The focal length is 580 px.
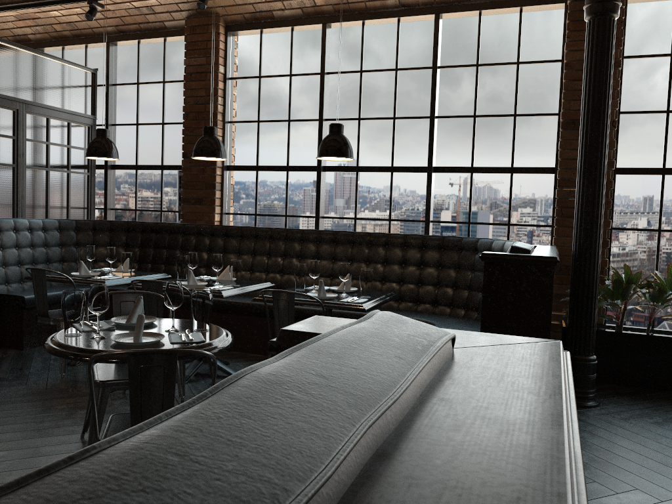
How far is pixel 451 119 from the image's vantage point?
595 centimetres

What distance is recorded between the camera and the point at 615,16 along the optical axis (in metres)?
4.23

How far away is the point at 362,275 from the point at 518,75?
284 cm

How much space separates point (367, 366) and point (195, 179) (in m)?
6.50

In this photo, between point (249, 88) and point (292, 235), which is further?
point (249, 88)

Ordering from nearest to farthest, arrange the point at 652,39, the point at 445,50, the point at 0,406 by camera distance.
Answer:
the point at 0,406
the point at 652,39
the point at 445,50

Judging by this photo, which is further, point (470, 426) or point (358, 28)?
point (358, 28)

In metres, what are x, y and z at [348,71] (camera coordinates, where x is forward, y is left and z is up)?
(6.30, -0.14, 1.96)

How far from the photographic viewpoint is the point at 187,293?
440 cm

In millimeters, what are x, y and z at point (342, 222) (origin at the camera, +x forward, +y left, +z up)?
(6409, -76, 329)

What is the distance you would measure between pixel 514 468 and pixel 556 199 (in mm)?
5370

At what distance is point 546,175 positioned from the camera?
18.5 ft

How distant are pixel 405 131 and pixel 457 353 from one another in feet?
17.9

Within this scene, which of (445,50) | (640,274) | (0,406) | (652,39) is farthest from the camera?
(445,50)

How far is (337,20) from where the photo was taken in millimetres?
6241

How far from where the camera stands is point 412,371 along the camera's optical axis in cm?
64

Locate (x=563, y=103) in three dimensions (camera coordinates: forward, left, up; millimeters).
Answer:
(5381, -2102, 1374)

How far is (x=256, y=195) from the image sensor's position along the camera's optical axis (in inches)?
266

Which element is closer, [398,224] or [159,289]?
[159,289]

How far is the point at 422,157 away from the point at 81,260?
3.49 metres

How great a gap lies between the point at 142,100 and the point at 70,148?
104 centimetres

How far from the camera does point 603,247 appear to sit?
5317mm

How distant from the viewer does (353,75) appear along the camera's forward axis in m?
6.29
